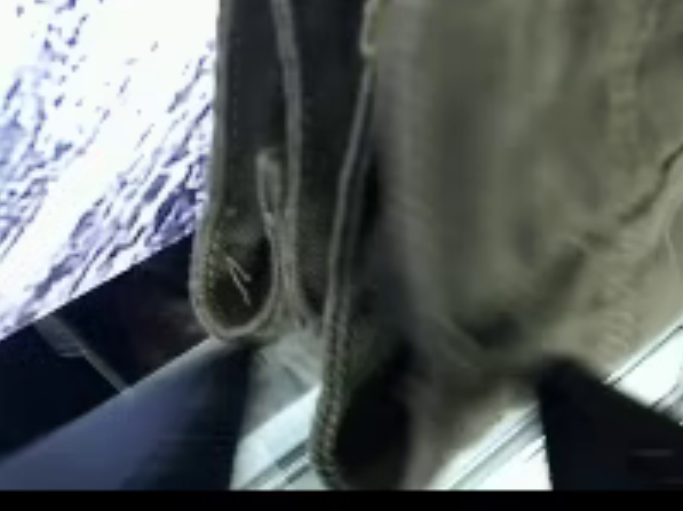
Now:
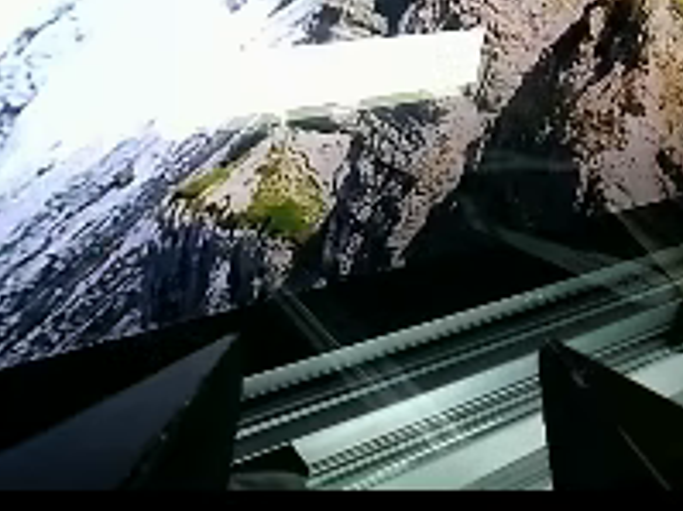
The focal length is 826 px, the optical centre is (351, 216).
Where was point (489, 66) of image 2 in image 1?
out of view
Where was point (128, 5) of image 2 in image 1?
out of view
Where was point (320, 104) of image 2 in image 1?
out of view
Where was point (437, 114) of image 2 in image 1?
out of view
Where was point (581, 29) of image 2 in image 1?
out of view
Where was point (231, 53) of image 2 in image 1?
out of view
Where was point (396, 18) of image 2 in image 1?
out of view
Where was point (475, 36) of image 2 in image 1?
out of view
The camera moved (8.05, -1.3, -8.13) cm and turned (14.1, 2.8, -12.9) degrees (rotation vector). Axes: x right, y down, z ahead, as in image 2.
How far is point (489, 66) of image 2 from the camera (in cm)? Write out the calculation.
Match in image 1: out of view, so can't triangulate
Depth by eye ≈ 38.9 cm
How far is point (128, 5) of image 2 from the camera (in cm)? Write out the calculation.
Match in image 1: out of view, so can't triangulate
Depth by eye ≈ 28.2 cm
